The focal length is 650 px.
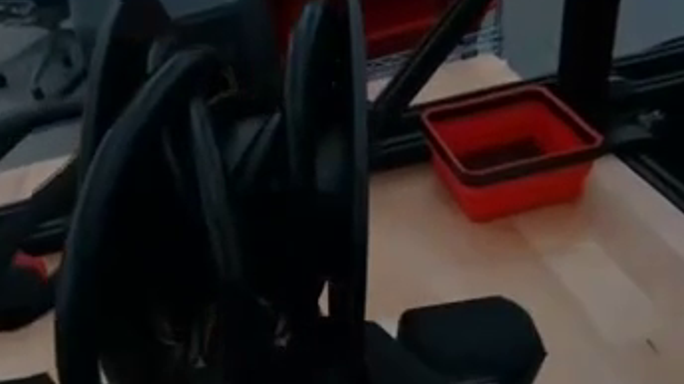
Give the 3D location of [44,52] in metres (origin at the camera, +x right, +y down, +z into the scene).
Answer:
(-1.506, -0.705, 3.193)

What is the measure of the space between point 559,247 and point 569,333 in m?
0.087

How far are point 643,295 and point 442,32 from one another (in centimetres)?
25.7

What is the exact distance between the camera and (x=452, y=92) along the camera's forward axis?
69.6cm

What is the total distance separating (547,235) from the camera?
1.647 feet

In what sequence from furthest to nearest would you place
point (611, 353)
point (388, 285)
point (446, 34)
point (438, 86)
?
1. point (438, 86)
2. point (446, 34)
3. point (388, 285)
4. point (611, 353)

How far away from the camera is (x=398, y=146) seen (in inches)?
23.56

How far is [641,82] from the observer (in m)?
0.630

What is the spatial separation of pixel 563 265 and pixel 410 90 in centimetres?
19.9

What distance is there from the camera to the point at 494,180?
50.0cm

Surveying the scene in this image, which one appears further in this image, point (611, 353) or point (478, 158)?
point (478, 158)

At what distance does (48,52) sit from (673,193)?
3142 mm

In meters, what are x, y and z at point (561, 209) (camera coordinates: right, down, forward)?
(0.173, 0.015, 0.525)

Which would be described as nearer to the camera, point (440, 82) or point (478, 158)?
point (478, 158)

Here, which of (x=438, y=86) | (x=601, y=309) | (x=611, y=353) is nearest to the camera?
(x=611, y=353)

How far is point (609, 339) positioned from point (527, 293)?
61 millimetres

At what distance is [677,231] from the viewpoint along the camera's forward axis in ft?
1.597

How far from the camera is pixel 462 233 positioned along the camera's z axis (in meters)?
0.517

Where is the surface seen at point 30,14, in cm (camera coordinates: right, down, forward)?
(-134.4, -76.4, 272.7)

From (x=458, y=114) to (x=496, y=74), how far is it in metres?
0.158

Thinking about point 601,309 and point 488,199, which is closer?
point 601,309

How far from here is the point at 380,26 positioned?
2014mm

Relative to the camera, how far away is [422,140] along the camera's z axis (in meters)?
0.599
